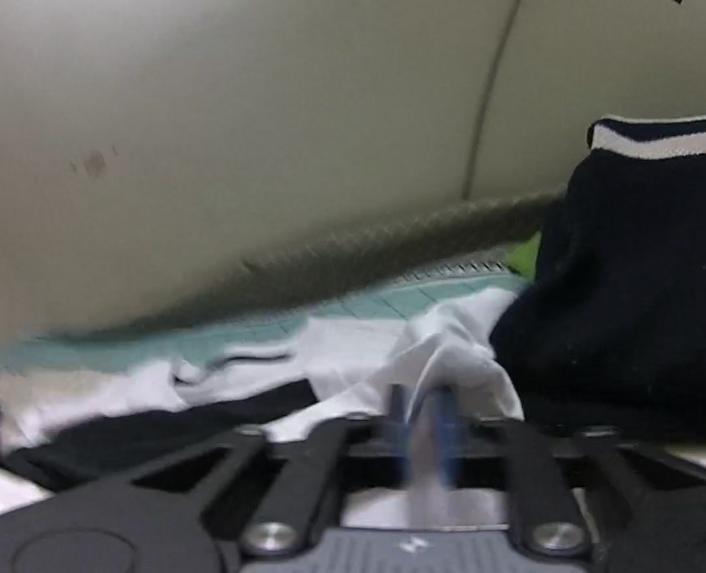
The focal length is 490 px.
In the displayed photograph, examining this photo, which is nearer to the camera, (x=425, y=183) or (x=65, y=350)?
(x=425, y=183)

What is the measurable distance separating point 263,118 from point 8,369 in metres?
0.580

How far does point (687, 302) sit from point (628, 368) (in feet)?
0.128

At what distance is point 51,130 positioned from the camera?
0.454 meters

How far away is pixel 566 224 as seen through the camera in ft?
0.766

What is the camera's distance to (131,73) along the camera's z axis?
1.294 ft

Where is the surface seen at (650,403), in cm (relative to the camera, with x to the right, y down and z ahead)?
(11.5, 4.6, 16.0)

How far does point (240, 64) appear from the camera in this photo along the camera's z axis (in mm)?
365

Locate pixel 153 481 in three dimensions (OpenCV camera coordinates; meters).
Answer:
(-0.035, 0.033, 0.073)

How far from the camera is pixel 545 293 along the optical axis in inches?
8.42

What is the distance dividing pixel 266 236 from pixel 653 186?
12.63 inches

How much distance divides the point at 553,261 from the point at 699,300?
82mm

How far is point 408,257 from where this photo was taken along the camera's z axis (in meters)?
0.376

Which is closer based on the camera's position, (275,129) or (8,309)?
(275,129)

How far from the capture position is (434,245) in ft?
1.202

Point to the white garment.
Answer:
(455, 359)

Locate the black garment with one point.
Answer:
(154, 431)

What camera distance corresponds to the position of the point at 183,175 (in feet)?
1.412

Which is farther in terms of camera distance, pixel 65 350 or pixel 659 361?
pixel 65 350
